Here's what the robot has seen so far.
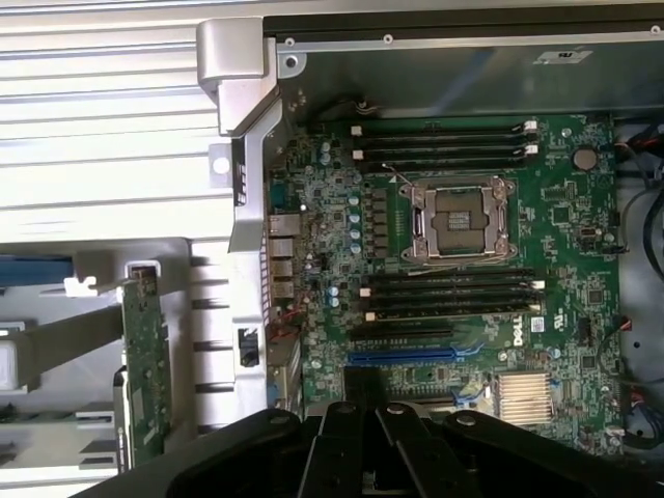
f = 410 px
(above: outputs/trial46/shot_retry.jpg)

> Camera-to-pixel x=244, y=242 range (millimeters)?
212 mm
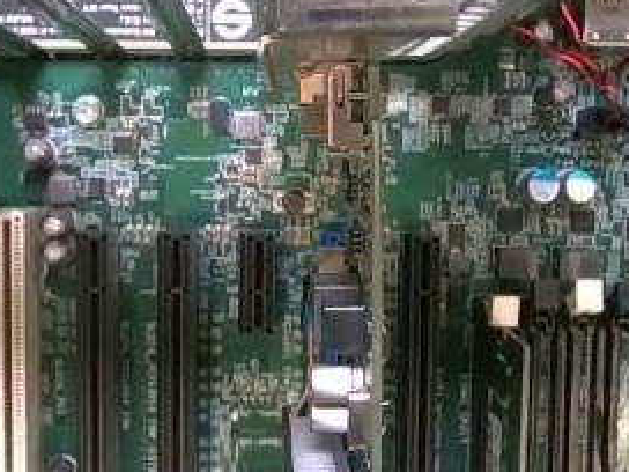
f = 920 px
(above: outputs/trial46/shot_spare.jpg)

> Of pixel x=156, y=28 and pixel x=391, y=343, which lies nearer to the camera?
pixel x=156, y=28
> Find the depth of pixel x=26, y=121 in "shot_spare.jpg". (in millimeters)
225 mm
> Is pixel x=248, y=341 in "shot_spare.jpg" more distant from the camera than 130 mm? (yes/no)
yes
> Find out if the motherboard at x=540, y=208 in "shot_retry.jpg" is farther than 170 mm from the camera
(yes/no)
yes
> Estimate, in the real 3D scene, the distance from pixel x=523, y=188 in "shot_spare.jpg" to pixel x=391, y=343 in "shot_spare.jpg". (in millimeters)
51 mm
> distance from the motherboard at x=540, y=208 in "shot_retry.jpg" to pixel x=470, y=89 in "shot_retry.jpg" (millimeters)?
129 mm
